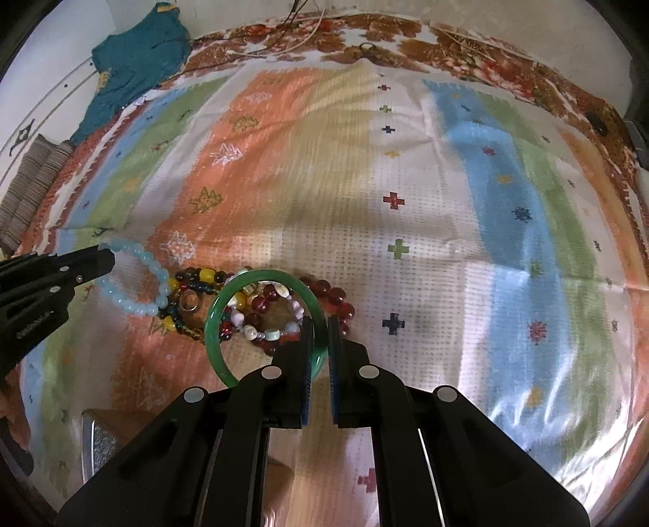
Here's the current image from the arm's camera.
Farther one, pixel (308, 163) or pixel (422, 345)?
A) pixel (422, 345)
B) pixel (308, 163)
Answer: B)
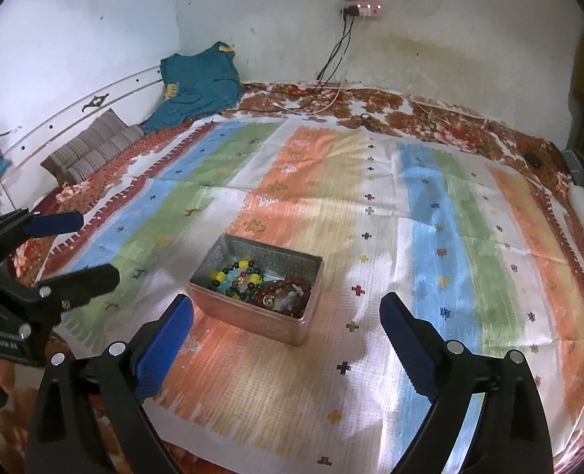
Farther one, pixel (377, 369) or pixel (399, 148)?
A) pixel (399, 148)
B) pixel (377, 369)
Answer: A)
